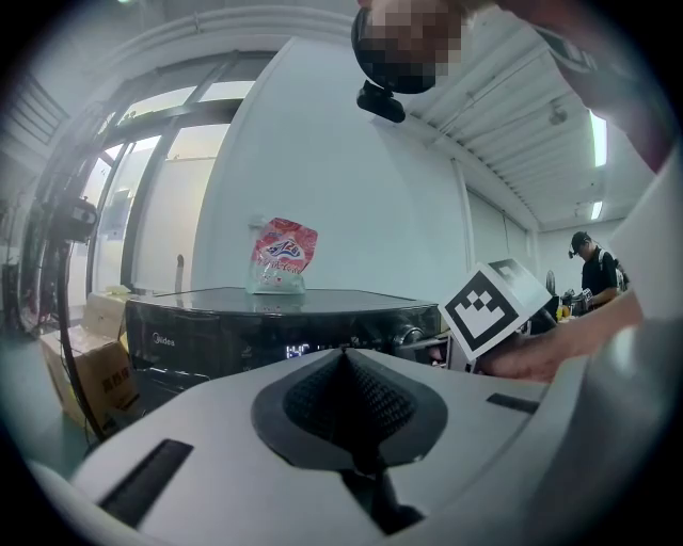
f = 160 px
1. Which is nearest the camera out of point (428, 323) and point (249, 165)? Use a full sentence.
Of point (428, 323) and point (249, 165), the one in front from the camera's view is point (428, 323).
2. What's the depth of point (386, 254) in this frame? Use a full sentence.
Measured from the camera, point (386, 254) is 116.3cm away.
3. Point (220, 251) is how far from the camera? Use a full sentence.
The distance between the camera and point (220, 251) comes out to 84.8cm.
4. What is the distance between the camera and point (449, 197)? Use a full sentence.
The distance between the camera and point (449, 197) comes out to 146.0cm.
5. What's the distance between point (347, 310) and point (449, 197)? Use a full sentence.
distance from point (347, 310) to point (449, 197) is roughly 190.5cm
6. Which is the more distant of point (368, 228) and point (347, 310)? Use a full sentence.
Of point (368, 228) and point (347, 310), the more remote from the camera is point (368, 228).
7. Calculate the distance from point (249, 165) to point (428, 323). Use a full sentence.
The segment joining point (249, 165) and point (428, 323) has a length of 130.3cm.
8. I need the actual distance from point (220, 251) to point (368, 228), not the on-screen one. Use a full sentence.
Measured in 3D, the distance from point (220, 251) to point (368, 228) is 99.6cm.
